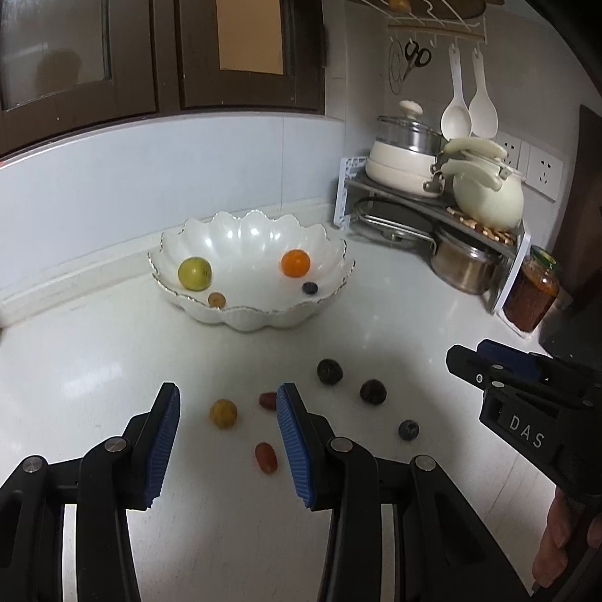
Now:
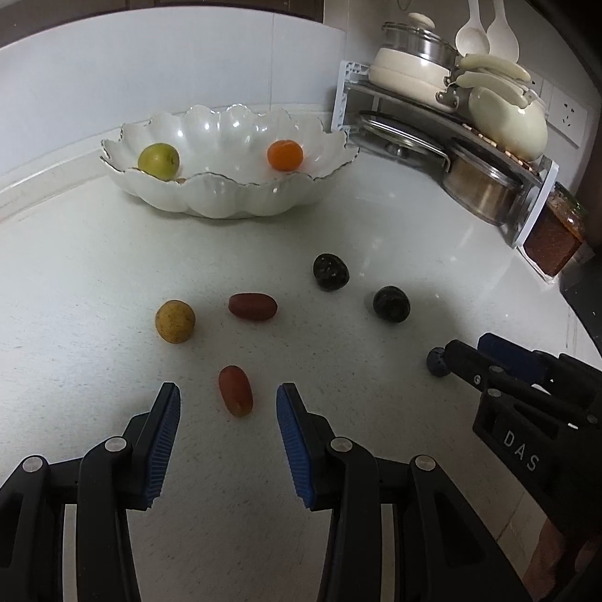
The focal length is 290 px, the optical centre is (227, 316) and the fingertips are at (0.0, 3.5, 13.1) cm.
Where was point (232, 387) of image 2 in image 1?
[264, 456]
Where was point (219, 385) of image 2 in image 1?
[255, 455]
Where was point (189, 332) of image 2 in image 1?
[233, 421]
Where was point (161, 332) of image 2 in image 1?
[215, 421]
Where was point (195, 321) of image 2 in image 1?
[237, 413]
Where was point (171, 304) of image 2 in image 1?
[221, 402]
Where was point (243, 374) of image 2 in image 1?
[271, 447]
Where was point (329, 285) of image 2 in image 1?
[329, 381]
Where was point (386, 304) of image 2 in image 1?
[369, 393]
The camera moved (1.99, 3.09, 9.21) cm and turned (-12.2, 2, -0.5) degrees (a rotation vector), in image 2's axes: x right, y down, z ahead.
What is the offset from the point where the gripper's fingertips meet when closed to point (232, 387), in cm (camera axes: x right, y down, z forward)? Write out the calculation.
Same point in image 1: (264, 456)
Lens distortion: too large to triangulate
Depth by eye ≈ 15.6 cm
Right of the camera = (x − centre x) × depth ÷ focal length = (232 − 227) × 15.6 ÷ 290 = 0.3 cm
Down from the camera = (y − centre y) × depth ÷ focal length = (387 − 316) × 15.6 ÷ 290 = 3.8 cm
Offset = (right, down, depth) − fingertips = (0.3, 3.8, 15.6) − (0.0, 3.5, 13.1) = (0.3, 0.3, 2.5) cm
Would the fingertips close on that exact spot? no
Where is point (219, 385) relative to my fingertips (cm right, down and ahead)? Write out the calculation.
Same point in image 1: (255, 455)
Lens distortion: too large to triangulate
Depth by eye ≈ 16.0 cm
Right of the camera = (x − centre x) × depth ÷ focal length = (219 − 227) × 16.0 ÷ 290 = -0.4 cm
Down from the camera = (y − centre y) × depth ÷ focal length = (385 − 316) × 16.0 ÷ 290 = 3.8 cm
Offset = (right, down, depth) − fingertips = (-0.4, 3.8, 16.0) − (0.0, 3.5, 13.1) = (-0.4, 0.3, 2.9) cm
Would the fingertips close on that exact spot? no
